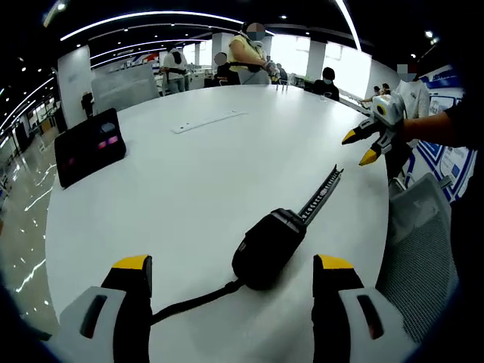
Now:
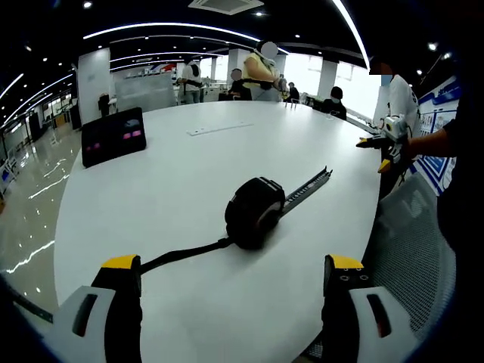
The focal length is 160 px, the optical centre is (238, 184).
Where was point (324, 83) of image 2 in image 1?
[312, 63]
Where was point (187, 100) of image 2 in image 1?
[172, 89]
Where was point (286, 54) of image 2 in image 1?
[271, 36]
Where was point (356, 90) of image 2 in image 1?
[347, 70]
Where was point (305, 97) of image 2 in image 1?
[294, 78]
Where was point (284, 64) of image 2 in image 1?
[270, 46]
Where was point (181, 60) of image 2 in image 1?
[164, 48]
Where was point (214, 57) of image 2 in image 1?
[197, 43]
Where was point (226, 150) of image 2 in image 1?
[219, 150]
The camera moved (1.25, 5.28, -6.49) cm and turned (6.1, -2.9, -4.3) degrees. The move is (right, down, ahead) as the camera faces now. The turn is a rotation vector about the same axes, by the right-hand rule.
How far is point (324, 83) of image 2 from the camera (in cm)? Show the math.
Same point in image 1: (312, 63)
Lens distortion: too large to triangulate
Depth by eye ≈ 416.0 cm
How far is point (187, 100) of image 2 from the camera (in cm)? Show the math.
Same point in image 1: (172, 89)
Lens distortion: too large to triangulate
Depth by eye ≈ 262.0 cm
